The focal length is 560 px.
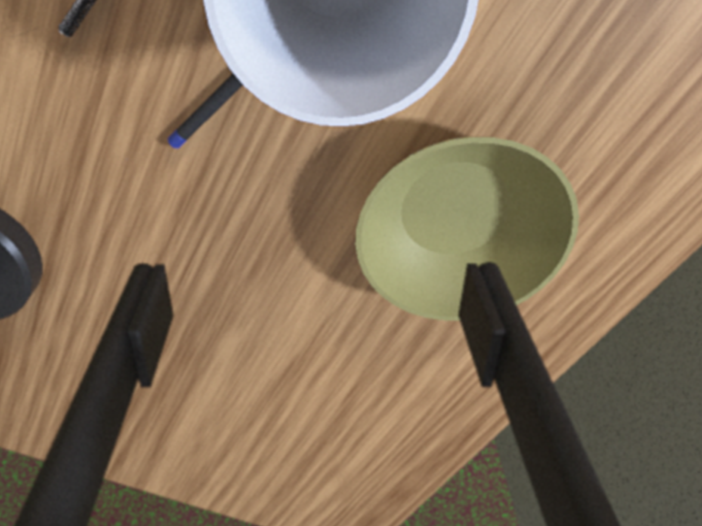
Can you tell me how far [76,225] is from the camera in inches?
13.49

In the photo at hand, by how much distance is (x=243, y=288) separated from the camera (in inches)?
14.81

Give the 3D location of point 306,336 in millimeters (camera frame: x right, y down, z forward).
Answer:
(-32, 52, 403)

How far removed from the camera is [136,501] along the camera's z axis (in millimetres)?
1705

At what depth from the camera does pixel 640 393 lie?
651 millimetres

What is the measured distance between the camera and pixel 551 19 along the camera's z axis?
0.920 ft

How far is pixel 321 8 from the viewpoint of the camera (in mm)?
269

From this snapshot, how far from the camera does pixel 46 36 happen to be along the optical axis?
0.274 metres

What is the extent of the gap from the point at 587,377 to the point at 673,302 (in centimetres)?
13.8

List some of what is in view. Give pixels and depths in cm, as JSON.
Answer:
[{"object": "bowl", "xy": [466, 223], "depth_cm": 34.6}, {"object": "bolt", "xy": [86, 0], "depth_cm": 25.6}, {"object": "pen", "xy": [204, 111], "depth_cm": 29.3}]

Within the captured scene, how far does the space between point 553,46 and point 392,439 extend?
321mm

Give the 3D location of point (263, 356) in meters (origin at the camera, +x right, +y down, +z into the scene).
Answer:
(-0.065, 0.069, 0.414)

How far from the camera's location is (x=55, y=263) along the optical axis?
0.360 meters
